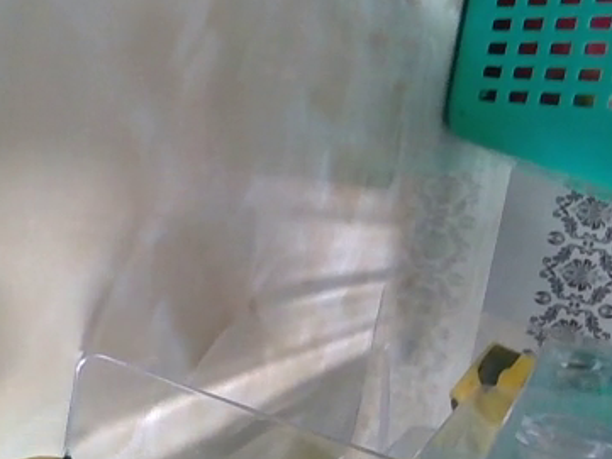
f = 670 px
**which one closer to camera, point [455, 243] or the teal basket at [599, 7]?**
The teal basket at [599, 7]

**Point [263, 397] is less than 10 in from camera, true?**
Yes

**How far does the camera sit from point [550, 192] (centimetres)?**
68.0 cm

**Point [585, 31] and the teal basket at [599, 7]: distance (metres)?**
0.010 m

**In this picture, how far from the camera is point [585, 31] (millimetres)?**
296 mm

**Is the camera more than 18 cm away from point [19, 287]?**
No

